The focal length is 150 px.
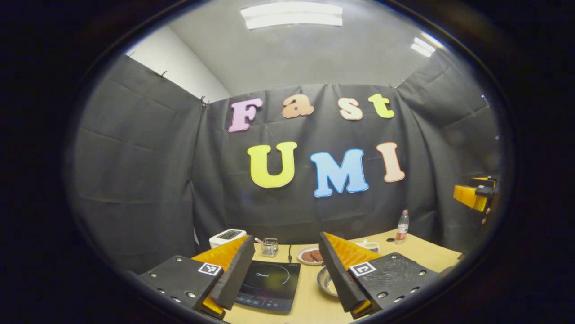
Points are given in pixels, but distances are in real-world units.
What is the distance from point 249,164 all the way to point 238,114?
22.37 inches

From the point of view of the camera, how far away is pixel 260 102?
1191mm

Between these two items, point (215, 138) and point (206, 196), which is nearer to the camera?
point (206, 196)

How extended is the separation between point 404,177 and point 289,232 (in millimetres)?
981

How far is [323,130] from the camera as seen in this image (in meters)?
1.027

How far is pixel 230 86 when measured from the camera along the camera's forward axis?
2.544 m

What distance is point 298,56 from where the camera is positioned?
1.818 m

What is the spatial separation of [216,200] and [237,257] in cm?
101.4

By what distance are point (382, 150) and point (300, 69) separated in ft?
7.356

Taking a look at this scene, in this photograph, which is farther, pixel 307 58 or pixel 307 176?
pixel 307 58

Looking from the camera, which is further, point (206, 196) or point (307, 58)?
point (307, 58)

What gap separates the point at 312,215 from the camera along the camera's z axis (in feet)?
2.899

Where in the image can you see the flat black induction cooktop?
[269, 286]

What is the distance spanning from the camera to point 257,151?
1.029m

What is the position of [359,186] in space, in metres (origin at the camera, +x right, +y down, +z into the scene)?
(0.490, 0.172, 0.883)

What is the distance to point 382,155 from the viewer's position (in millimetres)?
914

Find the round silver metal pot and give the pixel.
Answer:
(326,281)

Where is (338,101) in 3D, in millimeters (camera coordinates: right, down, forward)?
(455, -625, 1097)

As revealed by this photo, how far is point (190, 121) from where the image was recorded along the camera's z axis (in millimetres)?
1087
